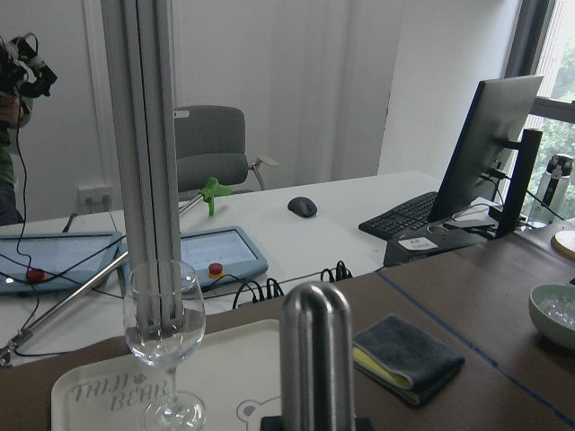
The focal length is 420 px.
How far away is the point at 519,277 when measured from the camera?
81.5cm

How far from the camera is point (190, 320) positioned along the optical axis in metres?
0.406

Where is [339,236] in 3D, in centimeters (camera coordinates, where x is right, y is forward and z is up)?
(14.2, 116.2, -5.2)

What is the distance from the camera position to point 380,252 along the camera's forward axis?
3.587ft

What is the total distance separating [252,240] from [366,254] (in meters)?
0.301

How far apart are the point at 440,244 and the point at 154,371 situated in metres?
0.728

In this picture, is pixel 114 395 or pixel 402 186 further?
pixel 402 186

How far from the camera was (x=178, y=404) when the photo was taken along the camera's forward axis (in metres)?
0.488

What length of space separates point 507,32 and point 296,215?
2.130 meters

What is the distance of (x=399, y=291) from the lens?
0.744 meters

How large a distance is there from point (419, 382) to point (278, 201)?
90.6cm

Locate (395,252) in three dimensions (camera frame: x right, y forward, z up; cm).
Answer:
(25.6, 99.1, -8.2)

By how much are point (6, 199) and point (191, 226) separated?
1.861ft

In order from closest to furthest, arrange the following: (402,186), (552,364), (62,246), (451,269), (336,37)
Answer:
(552,364) < (451,269) < (62,246) < (402,186) < (336,37)

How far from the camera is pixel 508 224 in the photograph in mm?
1047

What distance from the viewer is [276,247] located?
1083 mm

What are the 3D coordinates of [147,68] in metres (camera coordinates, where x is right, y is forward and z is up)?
(-0.145, 0.432, 0.154)

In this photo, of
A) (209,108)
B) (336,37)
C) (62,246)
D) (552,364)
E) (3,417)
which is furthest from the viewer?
(336,37)

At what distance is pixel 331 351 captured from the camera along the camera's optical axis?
0.366ft

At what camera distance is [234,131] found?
2.284m

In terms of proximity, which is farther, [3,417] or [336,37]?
[336,37]

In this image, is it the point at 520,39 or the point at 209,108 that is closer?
the point at 209,108
